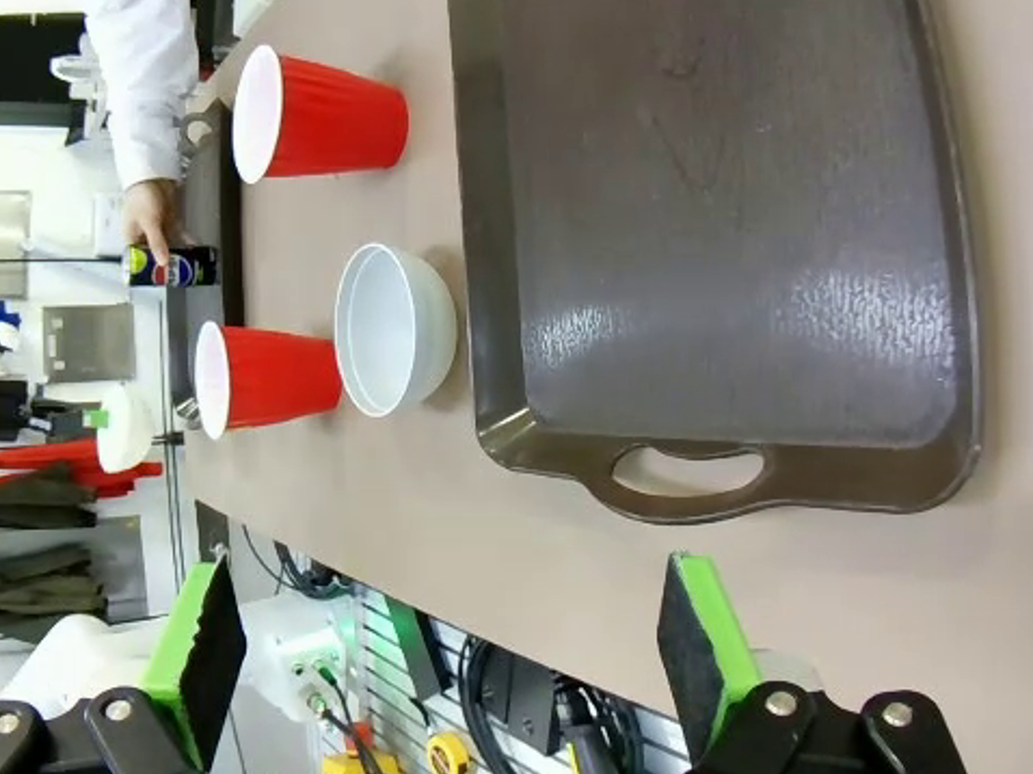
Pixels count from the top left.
Operator: How wide do my fingers need to spread to hold the red cup at pixel (305, 117)? Round it.
Robot: The red cup at pixel (305, 117): about 8 cm.
Operator: So how far away from us is the white bowl at pixel (372, 329) in this picture? Round it.
Robot: It's 56 cm away.
